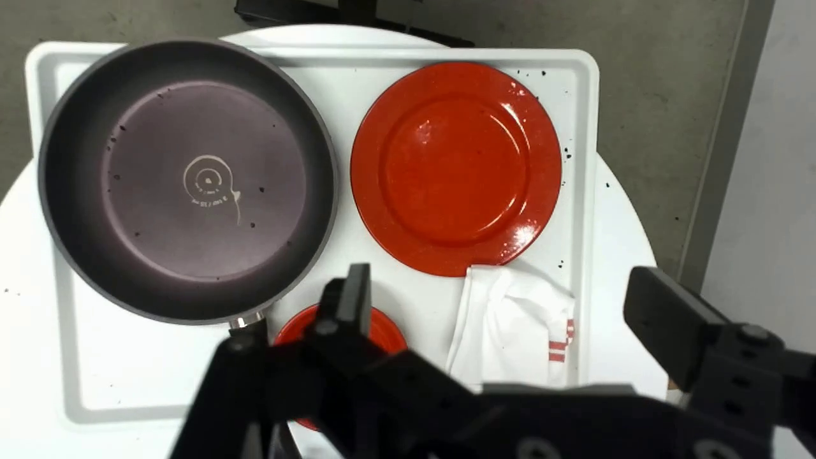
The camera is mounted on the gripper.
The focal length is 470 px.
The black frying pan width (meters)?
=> 0.303 m
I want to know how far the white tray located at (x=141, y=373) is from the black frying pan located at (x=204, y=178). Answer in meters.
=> 0.257 m
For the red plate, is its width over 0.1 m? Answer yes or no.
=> yes
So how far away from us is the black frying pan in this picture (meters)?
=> 0.553 m
